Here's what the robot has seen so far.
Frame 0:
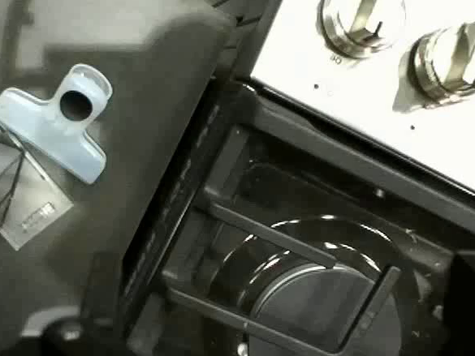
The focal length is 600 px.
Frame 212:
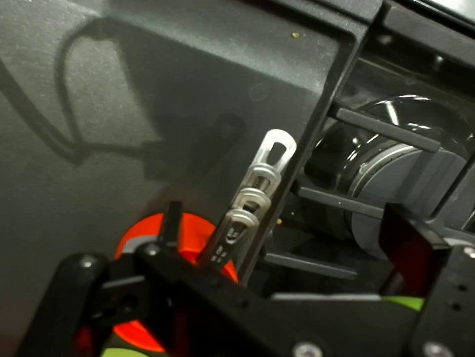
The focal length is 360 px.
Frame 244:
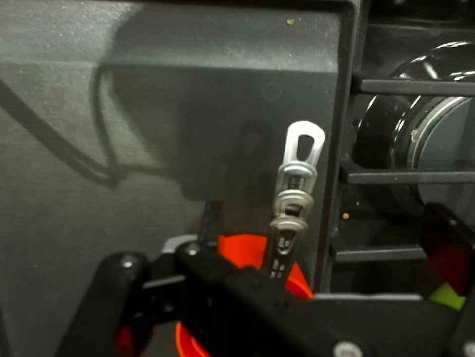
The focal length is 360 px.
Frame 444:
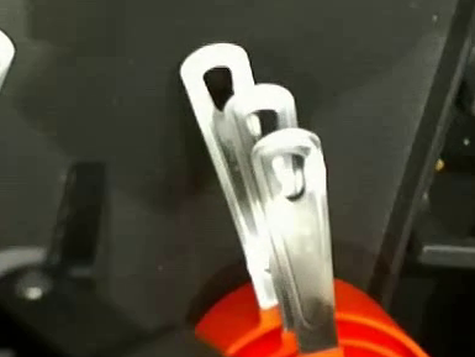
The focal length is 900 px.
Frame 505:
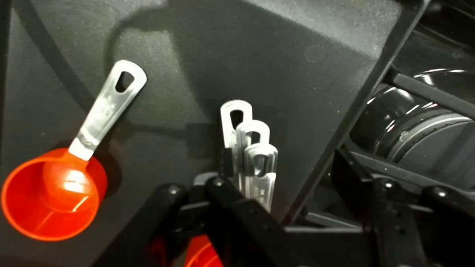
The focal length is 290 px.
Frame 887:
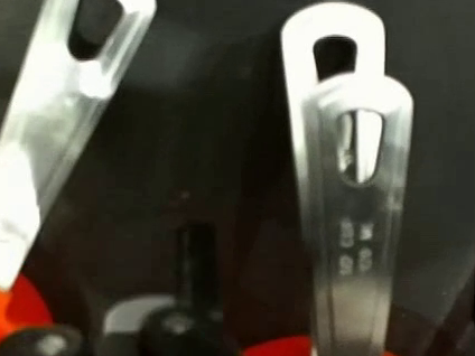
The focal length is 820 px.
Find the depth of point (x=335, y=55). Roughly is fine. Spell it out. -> seventeen centimetres
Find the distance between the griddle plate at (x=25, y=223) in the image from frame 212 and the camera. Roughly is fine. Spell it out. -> twenty-four centimetres
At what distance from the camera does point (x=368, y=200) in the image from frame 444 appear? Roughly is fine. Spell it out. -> thirty-one centimetres
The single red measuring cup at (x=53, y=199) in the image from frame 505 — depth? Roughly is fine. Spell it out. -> twenty centimetres
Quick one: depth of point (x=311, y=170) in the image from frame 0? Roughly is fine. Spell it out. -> forty-three centimetres
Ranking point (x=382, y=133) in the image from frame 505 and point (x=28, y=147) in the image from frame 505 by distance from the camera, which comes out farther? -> point (x=382, y=133) in the image from frame 505
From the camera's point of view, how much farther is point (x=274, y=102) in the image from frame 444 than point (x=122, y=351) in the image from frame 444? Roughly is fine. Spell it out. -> seventeen centimetres
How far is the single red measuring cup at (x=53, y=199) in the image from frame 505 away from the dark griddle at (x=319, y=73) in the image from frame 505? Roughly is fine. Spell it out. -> twenty-one centimetres
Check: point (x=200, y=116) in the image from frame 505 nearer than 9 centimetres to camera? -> nope
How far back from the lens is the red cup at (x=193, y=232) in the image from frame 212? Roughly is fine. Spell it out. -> twenty-four centimetres
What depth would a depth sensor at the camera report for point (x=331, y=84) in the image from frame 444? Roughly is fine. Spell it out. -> twenty-nine centimetres
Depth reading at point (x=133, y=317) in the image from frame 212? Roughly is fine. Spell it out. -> eleven centimetres
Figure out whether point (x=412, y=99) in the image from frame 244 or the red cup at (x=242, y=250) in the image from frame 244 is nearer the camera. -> the red cup at (x=242, y=250) in the image from frame 244
